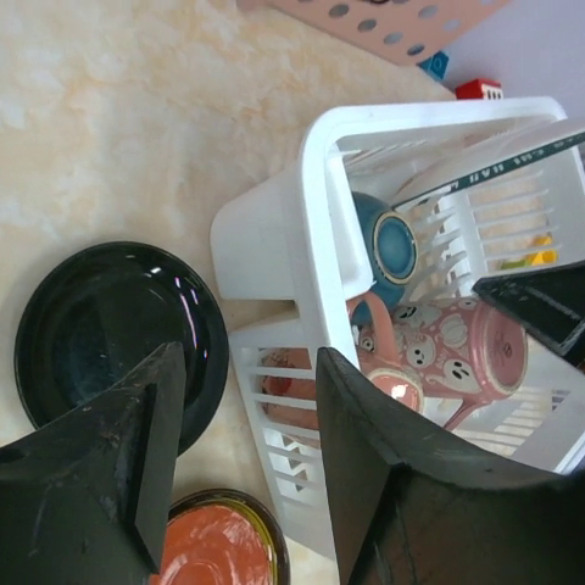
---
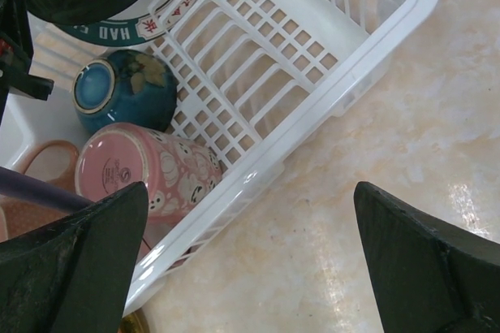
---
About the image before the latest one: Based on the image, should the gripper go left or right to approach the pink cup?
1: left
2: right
2
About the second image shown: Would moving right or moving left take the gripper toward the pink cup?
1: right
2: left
2
